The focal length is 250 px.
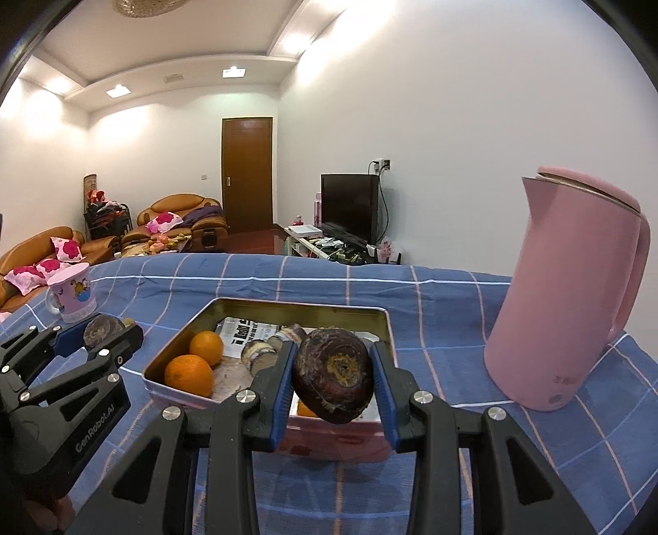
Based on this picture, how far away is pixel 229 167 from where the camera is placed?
12.256 feet

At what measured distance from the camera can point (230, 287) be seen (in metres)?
0.330

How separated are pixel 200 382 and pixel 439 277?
30.5 centimetres

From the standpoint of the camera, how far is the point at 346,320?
0.914 feet

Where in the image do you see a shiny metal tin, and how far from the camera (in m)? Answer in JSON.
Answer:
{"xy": [189, 329], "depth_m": 0.227}

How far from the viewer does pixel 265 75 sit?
3026mm

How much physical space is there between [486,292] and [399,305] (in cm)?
12.9

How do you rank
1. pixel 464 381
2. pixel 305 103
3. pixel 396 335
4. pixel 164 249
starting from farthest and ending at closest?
pixel 305 103 → pixel 164 249 → pixel 396 335 → pixel 464 381

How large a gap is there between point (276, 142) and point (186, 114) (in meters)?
1.744

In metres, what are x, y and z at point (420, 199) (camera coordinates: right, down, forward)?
(0.506, -0.475, 1.315)

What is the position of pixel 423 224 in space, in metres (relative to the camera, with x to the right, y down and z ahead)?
(0.519, -0.328, 1.332)

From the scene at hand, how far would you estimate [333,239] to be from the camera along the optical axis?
1.934 m

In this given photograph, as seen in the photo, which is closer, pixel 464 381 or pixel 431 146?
pixel 464 381

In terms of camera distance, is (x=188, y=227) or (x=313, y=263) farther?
(x=188, y=227)

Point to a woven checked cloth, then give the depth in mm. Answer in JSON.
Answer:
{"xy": [452, 296], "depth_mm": 300}

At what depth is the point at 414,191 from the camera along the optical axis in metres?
1.347

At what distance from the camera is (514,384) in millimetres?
184

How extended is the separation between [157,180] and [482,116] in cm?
440.4

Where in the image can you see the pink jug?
[575, 288]

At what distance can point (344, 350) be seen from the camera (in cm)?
10.4
